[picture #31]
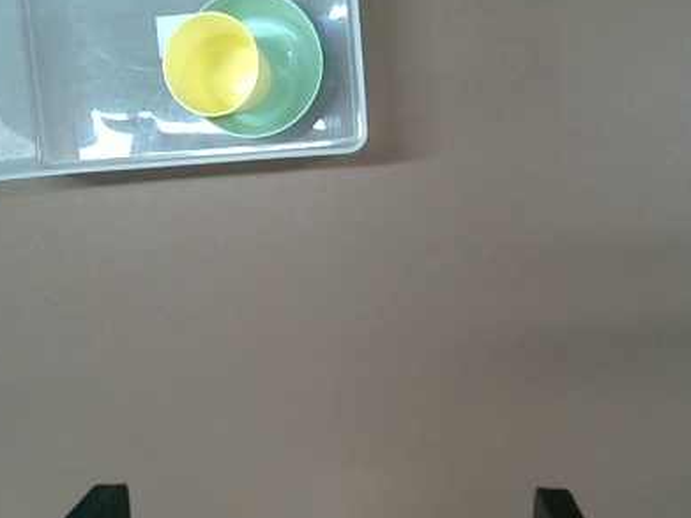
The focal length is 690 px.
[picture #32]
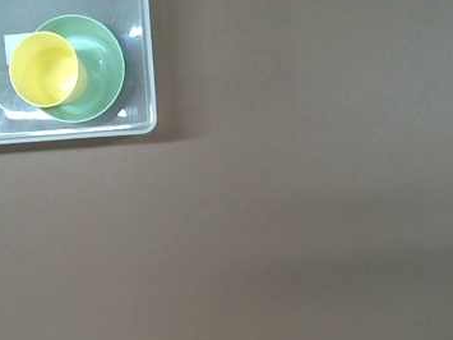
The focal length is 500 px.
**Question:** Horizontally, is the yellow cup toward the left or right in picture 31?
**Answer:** left

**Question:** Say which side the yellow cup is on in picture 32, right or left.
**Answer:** left

